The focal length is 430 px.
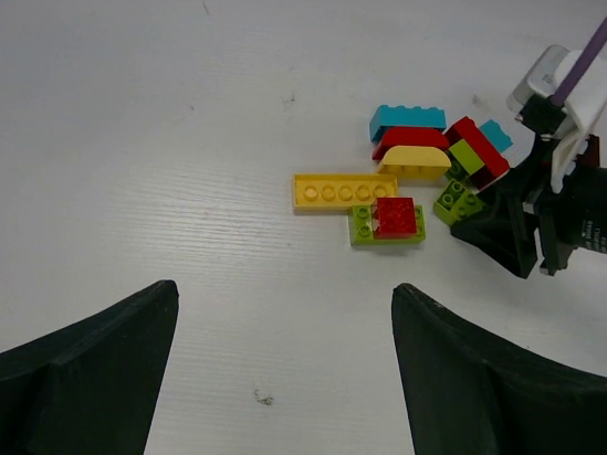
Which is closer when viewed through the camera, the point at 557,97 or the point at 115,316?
the point at 115,316

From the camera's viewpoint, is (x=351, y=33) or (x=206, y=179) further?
(x=351, y=33)

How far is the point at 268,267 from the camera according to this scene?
0.368 metres

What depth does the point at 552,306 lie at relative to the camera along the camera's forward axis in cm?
39.0

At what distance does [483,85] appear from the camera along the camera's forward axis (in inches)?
17.78

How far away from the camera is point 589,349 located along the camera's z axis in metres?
0.383

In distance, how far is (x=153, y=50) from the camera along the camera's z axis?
414 mm

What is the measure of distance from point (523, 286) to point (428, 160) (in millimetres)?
145

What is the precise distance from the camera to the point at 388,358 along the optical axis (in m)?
0.358

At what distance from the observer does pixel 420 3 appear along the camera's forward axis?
47.2 cm

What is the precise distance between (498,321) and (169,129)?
0.341 meters

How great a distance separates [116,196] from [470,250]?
31.8 cm

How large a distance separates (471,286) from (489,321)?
34 millimetres

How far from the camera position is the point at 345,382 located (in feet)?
1.143

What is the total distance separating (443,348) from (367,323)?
0.909ft

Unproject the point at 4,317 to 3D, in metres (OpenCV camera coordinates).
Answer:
(-0.235, 0.071, 0.330)

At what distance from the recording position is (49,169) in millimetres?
368

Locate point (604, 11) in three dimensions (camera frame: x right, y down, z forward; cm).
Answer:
(34.4, -24.7, 50.2)

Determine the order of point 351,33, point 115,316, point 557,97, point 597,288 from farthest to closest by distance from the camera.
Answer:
point 351,33, point 597,288, point 557,97, point 115,316

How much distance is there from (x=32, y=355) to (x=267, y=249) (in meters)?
0.291

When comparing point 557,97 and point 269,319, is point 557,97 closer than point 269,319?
Yes

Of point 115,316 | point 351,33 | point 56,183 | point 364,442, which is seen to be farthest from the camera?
point 351,33

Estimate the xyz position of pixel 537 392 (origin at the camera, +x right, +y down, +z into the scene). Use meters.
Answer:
(0.032, 0.022, 0.057)
